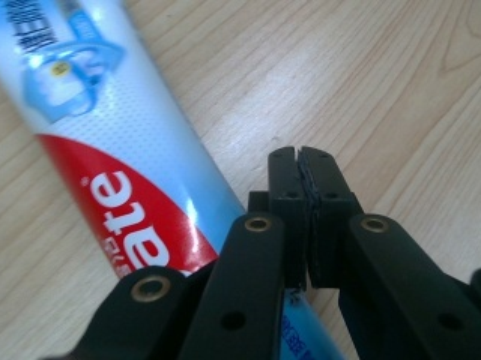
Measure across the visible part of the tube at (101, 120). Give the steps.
Real span ≈ 4.1 cm
Edges: (48, 153), (163, 82)
Span in pixels = √((163 - 48)² + (153 - 82)²) = 135 px
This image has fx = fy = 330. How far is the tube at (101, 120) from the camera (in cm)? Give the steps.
Depth = focal length · real span / span in pixels = 330 · 4.1 / 135 = 10.0 cm
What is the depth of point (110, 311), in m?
0.053
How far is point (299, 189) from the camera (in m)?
0.082
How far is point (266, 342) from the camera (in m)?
0.047
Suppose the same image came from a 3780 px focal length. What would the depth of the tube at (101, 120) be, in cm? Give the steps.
Depth = focal length · real span / span in pixels = 3780 · 4.1 / 135 = 114.8 cm
